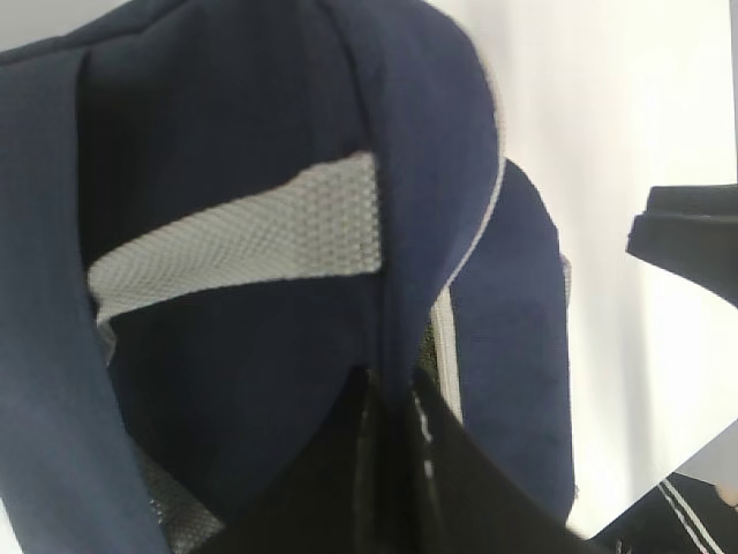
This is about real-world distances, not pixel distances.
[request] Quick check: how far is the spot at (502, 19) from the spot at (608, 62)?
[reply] 15.3cm.
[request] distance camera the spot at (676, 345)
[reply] 65.2cm.
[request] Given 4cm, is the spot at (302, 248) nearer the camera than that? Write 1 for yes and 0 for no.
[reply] 0
